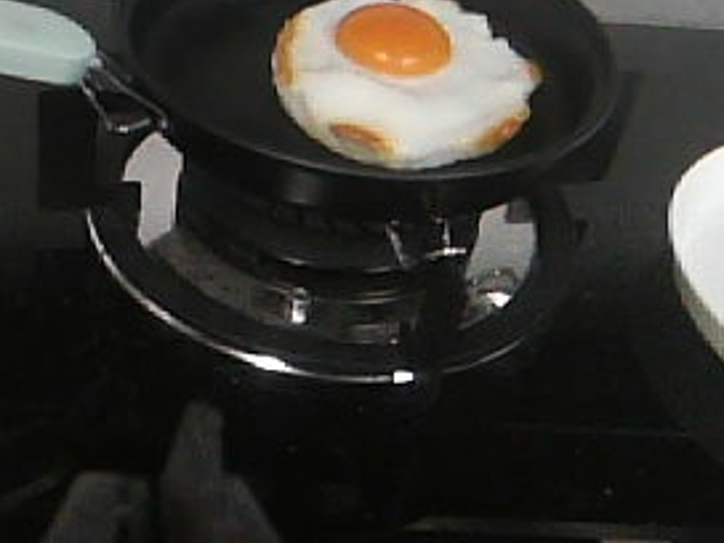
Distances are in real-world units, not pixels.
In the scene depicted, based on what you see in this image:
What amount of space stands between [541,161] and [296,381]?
102 mm

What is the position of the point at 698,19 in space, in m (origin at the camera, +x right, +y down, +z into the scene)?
(0.163, -0.124, 0.676)

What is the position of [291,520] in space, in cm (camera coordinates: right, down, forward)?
(-2.0, 7.2, 37.7)

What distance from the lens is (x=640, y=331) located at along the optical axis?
0.474 meters

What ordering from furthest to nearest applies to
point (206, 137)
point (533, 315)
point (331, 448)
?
point (533, 315) > point (331, 448) > point (206, 137)

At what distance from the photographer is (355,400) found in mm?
417

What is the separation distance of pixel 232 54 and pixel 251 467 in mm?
149

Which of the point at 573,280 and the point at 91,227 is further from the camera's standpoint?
the point at 573,280

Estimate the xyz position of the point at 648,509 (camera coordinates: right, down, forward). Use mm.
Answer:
(84, 71, 409)

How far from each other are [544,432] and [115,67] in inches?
6.97

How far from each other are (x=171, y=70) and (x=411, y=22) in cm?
8.5

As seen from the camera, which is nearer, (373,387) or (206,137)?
(206,137)

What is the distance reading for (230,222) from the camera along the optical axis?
43.7 cm

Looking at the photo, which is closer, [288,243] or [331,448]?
[331,448]

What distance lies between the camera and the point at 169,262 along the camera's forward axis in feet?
1.438

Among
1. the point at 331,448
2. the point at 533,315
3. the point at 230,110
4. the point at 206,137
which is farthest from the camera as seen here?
the point at 533,315

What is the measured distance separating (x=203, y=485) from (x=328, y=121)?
30.9cm

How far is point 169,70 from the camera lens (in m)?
0.433

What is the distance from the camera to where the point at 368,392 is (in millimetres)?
421

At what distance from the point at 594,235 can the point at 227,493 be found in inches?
16.34

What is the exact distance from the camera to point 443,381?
17.08 inches

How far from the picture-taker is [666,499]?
1.356 ft

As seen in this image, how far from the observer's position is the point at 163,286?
1.404 ft
